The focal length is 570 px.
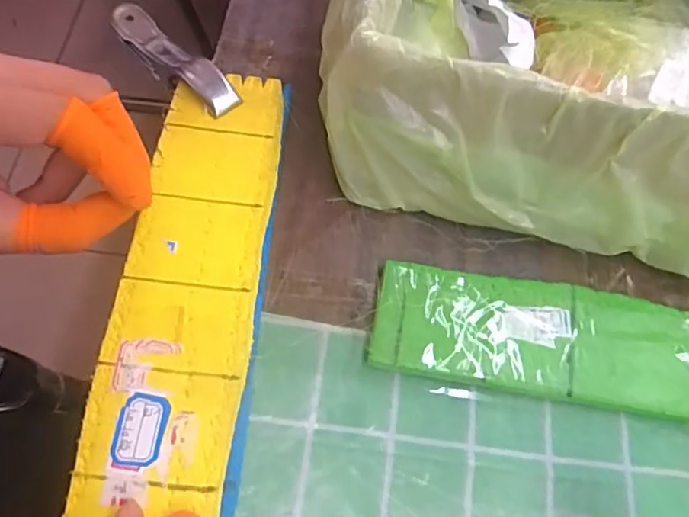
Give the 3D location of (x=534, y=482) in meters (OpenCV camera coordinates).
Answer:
(0.089, 0.105, 0.263)

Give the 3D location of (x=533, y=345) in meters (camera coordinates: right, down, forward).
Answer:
(0.093, 0.043, 0.276)

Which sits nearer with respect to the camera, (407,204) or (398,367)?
(398,367)

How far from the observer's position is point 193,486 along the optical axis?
23.4 cm

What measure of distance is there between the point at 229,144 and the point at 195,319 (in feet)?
0.314

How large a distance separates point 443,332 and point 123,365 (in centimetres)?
14.6

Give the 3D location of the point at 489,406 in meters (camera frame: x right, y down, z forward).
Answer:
(0.071, 0.073, 0.276)

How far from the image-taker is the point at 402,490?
25.9 cm

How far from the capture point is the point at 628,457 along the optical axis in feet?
0.883

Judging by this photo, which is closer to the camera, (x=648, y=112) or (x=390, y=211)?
(x=648, y=112)

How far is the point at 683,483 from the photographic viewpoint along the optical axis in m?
0.267

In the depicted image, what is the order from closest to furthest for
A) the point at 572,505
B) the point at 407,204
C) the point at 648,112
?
the point at 648,112 → the point at 572,505 → the point at 407,204

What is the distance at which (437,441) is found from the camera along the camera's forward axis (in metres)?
0.267

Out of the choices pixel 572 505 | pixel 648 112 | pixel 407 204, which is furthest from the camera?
pixel 407 204

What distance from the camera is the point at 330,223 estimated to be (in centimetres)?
31.2

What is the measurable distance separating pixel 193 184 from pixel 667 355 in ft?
0.825

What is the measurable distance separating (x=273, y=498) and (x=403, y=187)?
161mm

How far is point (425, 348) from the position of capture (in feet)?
0.893

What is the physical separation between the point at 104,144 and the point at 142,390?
0.346 feet

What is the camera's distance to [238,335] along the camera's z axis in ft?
0.846

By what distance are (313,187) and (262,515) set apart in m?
0.168

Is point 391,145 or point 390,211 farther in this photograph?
point 390,211

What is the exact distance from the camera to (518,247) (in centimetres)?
31.2
